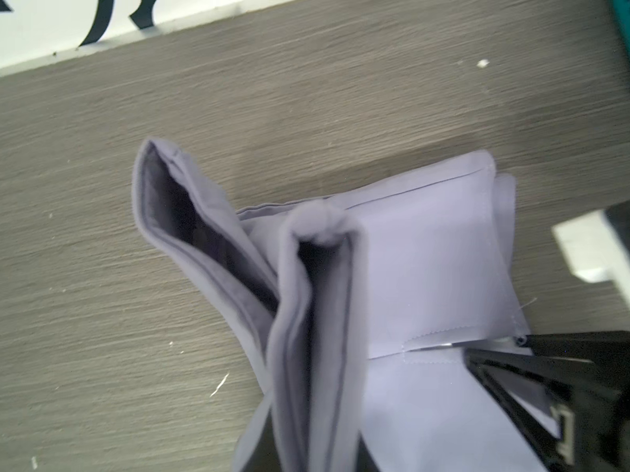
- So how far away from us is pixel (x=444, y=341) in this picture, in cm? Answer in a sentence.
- Seen from the camera, pixel (x=444, y=341) lies at a depth of 20.2 centimeters.
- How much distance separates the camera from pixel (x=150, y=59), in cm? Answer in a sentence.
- From where the picture was taken, pixel (x=150, y=59) is about 27.1 centimeters away.
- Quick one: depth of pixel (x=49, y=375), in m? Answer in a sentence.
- Looking through the camera, pixel (x=49, y=375) is about 0.243 meters away.
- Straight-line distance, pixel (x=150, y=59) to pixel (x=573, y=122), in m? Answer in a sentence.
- A string stretched from pixel (x=150, y=59) to pixel (x=573, y=122) would measure 0.411 meters.
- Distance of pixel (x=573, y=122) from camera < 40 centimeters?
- Yes
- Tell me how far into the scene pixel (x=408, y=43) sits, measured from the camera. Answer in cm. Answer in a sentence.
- Measured from the camera, pixel (x=408, y=43) is 25.2 centimeters away.
